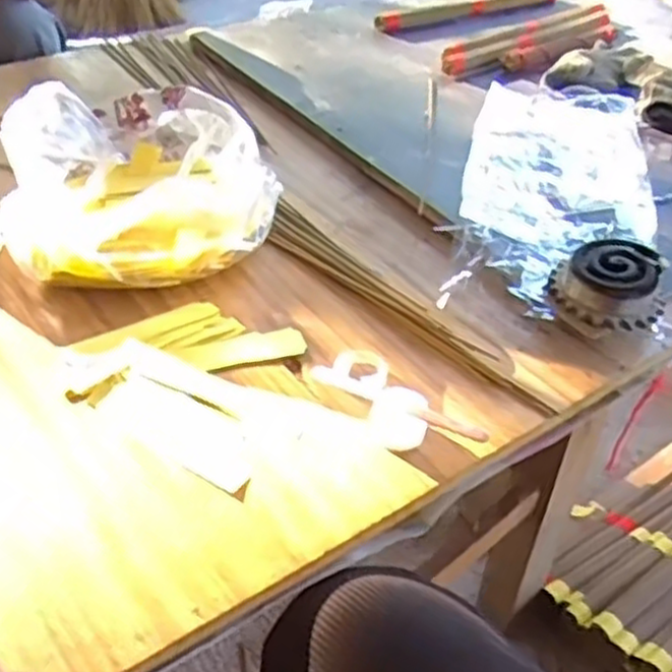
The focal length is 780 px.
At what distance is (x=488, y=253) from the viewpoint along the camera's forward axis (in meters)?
0.64

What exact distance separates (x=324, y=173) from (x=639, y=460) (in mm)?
644

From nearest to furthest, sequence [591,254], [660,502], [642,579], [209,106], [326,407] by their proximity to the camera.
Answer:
[326,407]
[591,254]
[209,106]
[642,579]
[660,502]

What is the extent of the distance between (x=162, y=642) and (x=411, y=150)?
525 millimetres

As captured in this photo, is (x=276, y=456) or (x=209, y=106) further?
(x=209, y=106)

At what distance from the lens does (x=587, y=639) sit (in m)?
0.82

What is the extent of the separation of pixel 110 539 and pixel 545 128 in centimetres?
58.7

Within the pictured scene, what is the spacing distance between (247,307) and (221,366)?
71 mm

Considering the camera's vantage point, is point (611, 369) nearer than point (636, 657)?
Yes

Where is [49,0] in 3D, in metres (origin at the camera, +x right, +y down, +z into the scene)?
(-0.805, -0.943, 2.194)

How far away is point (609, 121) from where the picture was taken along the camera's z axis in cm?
81.6

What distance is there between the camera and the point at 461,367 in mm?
575

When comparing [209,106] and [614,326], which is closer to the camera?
[614,326]

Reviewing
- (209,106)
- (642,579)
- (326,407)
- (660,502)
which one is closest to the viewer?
(326,407)

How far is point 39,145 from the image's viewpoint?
678 mm

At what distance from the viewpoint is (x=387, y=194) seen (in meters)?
0.75

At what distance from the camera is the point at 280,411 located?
537 mm

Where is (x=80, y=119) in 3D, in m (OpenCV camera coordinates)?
(-0.229, -0.194, 0.701)

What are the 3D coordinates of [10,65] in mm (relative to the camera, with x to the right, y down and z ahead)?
(-405, -336, 972)

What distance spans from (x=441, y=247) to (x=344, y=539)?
313mm

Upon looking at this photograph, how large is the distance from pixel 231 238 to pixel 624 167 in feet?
1.28

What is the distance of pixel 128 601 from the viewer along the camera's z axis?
1.408ft

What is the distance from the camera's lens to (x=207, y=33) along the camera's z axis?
39.53 inches
